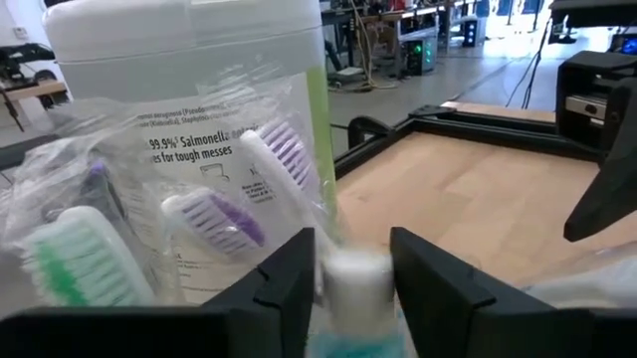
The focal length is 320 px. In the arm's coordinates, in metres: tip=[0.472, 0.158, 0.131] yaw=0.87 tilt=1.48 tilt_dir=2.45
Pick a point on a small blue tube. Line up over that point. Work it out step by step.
Small blue tube: at (355, 298)
Spot straight below the gripper: below the picture
Gap right in the picture ≈ 0.000 m
Gap up in the picture ≈ -0.021 m (as if seen from straight overhead; perspective puts the point's pixel above the landing spot)
Picture right, in the arm's axes = (cos(yaw), sin(yaw)) = (cos(0.87), sin(0.87)) = (0.645, 0.764)
Picture up, in the arm's axes = (-sin(yaw), cos(yaw)) = (-0.764, 0.645)
Move = gap right × picture right + gap up × picture up = 0.000 × (0.645, 0.764) + (-0.021) × (-0.764, 0.645) = (0.016, -0.014) m
Target = tip + move = (0.472, 0.158) + (0.016, -0.014) = (0.488, 0.144) m
Distance to move = √(0.016² + (-0.014)²) = 0.021 m
Lined up to begin with (within 0.02 m)? 0.021 ≥ 0.02, so no
